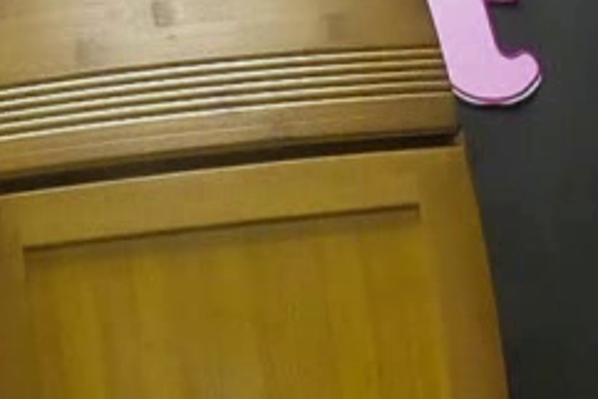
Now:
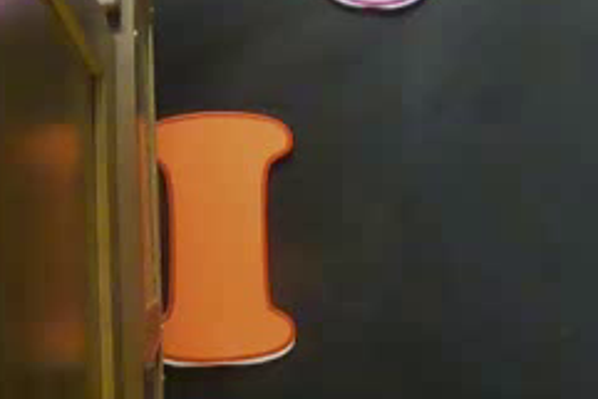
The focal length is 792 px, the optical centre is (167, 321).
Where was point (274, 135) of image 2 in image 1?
hidden
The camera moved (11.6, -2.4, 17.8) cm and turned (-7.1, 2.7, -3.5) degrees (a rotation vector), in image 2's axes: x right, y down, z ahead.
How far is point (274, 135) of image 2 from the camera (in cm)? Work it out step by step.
Same point in image 1: hidden, so can't triangulate
Estimated depth ≈ 91.0 cm
